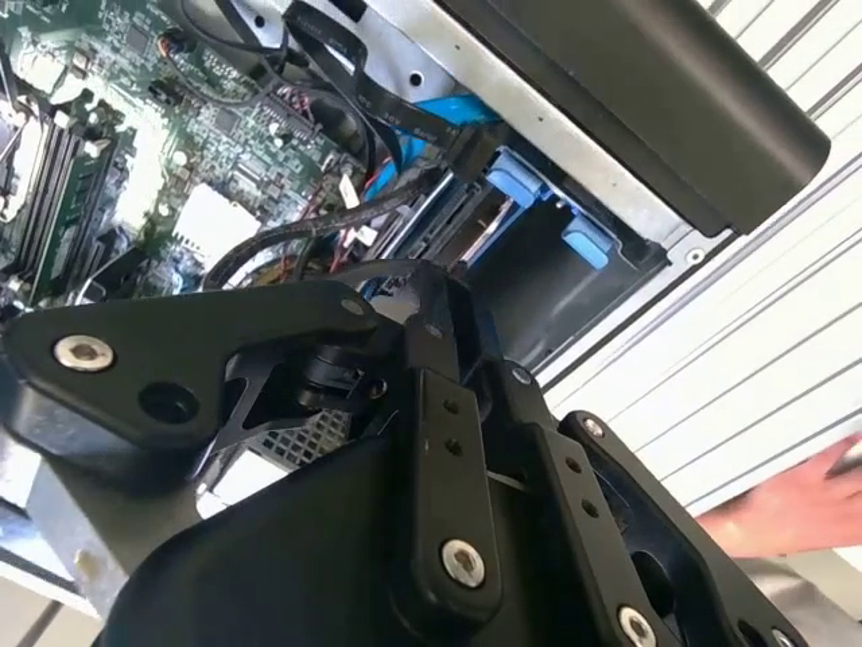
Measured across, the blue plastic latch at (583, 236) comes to 0.016 m.
